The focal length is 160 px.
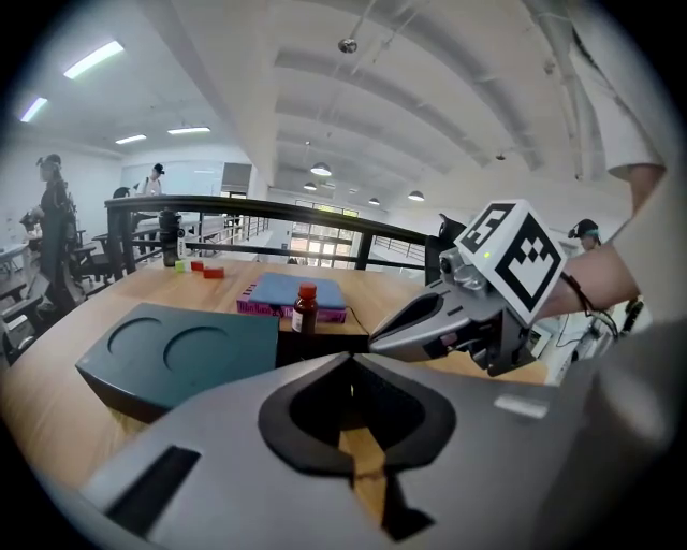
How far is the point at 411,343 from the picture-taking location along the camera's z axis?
0.423 ft

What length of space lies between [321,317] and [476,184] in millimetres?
5846

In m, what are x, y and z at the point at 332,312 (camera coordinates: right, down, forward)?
(-0.027, 0.086, 0.352)

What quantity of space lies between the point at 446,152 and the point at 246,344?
214.72 inches

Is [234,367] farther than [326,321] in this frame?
No

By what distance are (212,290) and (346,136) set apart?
16.235 feet

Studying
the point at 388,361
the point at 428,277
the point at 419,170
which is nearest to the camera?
the point at 388,361

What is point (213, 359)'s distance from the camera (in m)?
0.13

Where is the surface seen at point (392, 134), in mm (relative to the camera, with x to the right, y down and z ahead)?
(1224, -3530, 3295)

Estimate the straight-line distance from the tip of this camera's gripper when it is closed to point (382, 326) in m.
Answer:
0.08

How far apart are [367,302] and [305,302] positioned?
0.26 m

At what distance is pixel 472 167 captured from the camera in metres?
3.46

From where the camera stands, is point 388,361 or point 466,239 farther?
point 466,239

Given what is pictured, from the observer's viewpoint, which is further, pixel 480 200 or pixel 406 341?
pixel 480 200

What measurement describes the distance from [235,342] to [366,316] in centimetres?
31.3

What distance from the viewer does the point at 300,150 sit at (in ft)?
14.15

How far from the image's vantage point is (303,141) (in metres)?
3.85

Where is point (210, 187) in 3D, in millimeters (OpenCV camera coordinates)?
(-3828, -2465, 3547)

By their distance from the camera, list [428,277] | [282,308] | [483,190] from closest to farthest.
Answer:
[282,308] → [428,277] → [483,190]

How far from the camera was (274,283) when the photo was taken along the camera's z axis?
0.40m

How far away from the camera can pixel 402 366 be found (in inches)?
3.25

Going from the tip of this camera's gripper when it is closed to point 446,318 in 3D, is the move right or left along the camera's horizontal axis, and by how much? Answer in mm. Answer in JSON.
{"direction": "right", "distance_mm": 76}

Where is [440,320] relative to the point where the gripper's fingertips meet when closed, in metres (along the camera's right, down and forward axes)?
(0.072, -0.014, 0.011)

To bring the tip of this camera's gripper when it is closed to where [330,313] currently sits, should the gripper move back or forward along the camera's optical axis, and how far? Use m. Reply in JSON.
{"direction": "forward", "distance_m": 0.241}

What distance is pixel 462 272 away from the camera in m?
0.13

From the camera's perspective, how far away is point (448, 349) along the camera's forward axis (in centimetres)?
12.1

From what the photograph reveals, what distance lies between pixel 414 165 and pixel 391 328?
231.61 inches
